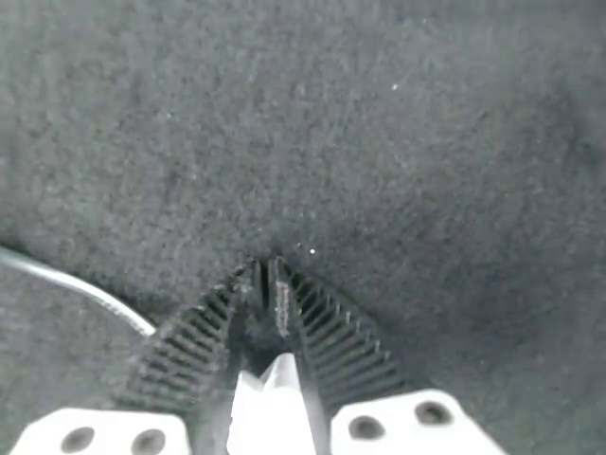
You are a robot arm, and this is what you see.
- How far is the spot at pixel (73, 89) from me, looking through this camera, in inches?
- 4.1 inches
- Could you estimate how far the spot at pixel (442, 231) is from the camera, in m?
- 0.116 meters
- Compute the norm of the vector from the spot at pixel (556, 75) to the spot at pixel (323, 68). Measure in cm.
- 5.5 centimeters
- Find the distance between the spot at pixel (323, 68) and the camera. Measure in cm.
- 10.6 centimeters
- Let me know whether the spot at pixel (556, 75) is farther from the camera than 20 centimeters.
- no
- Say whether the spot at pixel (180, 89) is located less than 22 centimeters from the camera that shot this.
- yes
